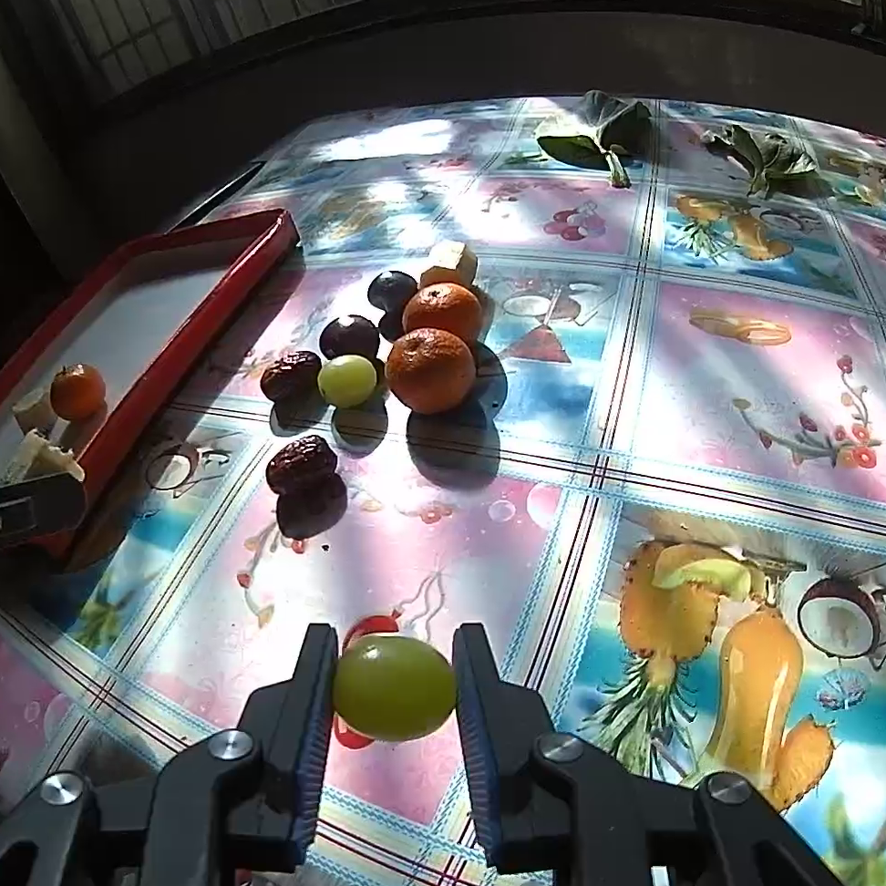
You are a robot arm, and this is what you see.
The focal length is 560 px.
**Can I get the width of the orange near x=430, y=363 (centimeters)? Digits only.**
4

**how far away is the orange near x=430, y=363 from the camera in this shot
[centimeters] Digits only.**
22

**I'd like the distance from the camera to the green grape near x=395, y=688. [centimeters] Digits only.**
10

